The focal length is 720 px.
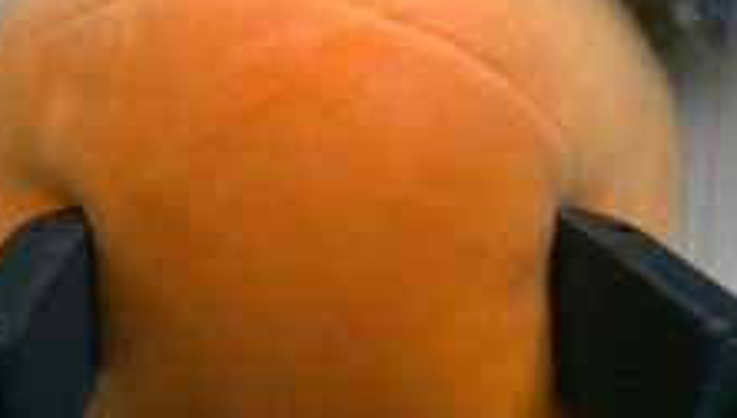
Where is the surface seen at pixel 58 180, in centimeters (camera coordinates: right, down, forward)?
(-4.0, -0.4, 8.9)

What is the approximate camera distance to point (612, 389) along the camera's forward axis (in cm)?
8.4

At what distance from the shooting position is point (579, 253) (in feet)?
0.30

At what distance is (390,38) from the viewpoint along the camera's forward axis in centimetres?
8.4

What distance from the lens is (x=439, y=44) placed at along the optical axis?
0.281 ft

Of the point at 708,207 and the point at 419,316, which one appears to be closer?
the point at 419,316

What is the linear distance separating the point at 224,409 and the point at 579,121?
2.28 inches

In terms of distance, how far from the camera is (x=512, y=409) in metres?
0.09

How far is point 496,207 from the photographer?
0.286 feet

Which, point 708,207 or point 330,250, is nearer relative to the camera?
point 330,250

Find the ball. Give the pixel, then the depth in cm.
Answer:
(307, 187), 8.2 cm

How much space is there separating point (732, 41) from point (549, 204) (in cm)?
19.3

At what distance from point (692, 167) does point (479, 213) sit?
15.3 cm

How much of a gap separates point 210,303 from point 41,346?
0.02 metres

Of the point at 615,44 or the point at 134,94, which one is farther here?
the point at 615,44

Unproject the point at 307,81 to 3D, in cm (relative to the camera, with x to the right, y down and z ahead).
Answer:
(-0.7, -1.5, 8.2)

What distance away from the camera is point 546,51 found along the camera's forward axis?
0.305 feet

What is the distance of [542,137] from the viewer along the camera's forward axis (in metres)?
0.09
